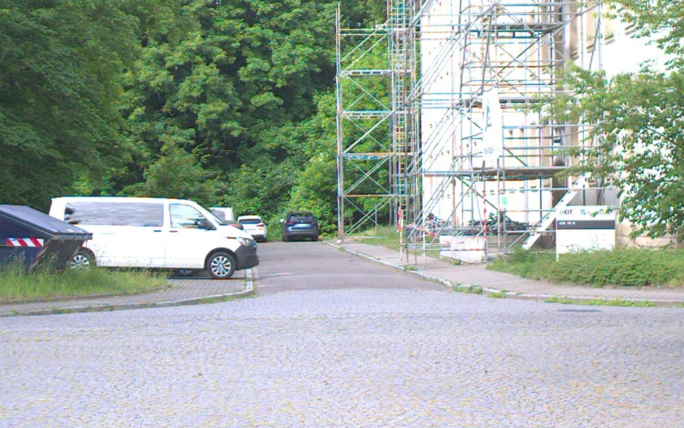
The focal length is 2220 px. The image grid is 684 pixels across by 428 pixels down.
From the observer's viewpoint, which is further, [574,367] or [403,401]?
[574,367]

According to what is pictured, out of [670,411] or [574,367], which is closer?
[670,411]

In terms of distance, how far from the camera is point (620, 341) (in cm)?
2468

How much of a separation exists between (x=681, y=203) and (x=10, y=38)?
31195 millimetres

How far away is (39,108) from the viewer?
70910mm

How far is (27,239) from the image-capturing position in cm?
3996

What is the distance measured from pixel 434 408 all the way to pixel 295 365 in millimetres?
4347

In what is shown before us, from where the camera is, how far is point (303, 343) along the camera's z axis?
24250mm

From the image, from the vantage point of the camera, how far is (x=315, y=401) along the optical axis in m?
17.2

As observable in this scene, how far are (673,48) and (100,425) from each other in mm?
35749

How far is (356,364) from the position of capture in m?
21.1

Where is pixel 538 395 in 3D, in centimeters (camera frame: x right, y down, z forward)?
(157, 144, 1776)

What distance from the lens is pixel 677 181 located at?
4283 centimetres

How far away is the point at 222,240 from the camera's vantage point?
2099 inches

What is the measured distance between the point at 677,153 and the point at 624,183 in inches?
436

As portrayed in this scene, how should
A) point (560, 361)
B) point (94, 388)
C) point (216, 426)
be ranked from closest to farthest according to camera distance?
point (216, 426) < point (94, 388) < point (560, 361)

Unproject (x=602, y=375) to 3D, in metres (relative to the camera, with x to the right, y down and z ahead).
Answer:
(2.32, 1.44, 19.86)

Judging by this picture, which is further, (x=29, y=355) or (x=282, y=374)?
(x=29, y=355)

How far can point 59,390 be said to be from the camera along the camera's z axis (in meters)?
18.5

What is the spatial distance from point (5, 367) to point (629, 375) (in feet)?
19.4

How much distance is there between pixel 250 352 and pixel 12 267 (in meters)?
17.4

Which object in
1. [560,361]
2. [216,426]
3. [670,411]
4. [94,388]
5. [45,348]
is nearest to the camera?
[216,426]

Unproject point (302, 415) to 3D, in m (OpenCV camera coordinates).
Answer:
(-0.28, 1.45, 16.01)
